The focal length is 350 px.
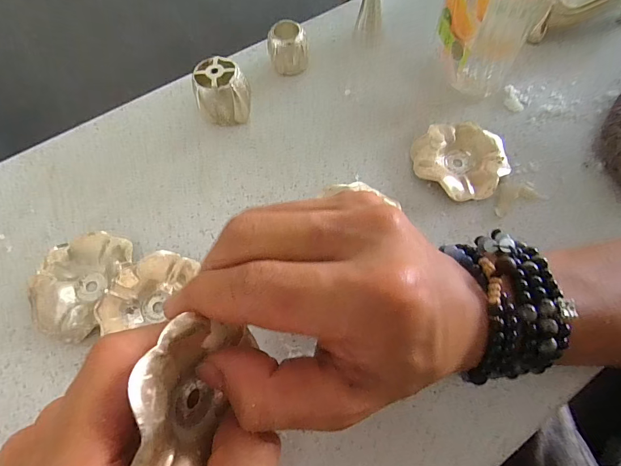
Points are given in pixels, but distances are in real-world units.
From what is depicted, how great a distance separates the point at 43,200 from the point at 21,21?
2019 millimetres

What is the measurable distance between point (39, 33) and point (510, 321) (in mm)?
2218

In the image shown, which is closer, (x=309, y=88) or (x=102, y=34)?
(x=309, y=88)

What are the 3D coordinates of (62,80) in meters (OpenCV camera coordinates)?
(-1.038, -0.639, 1.561)

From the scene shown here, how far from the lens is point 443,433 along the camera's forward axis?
184 mm

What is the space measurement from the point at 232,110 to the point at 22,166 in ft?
0.534

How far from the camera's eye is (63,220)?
0.840ft

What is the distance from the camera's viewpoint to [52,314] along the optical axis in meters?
0.220

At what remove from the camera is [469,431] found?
184mm

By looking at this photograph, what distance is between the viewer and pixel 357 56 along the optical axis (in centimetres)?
30.8

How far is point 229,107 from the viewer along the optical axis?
0.871 ft

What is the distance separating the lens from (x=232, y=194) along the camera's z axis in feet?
0.845

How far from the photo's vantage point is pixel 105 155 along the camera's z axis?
27.9 centimetres

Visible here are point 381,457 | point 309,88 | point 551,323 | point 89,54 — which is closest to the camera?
point 551,323

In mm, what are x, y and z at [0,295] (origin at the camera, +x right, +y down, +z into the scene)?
(-196, 40, 234)

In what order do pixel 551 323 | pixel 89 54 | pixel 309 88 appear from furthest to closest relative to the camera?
pixel 89 54 → pixel 309 88 → pixel 551 323

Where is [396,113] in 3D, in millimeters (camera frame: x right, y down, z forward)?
(71, -96, 281)

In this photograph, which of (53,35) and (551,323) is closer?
(551,323)

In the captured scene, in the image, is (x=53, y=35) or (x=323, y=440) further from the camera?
(x=53, y=35)

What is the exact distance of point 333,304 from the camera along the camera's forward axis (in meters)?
0.101

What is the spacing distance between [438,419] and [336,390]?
10.6cm

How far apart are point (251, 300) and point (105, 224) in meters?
0.192

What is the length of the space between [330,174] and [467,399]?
17.0 cm
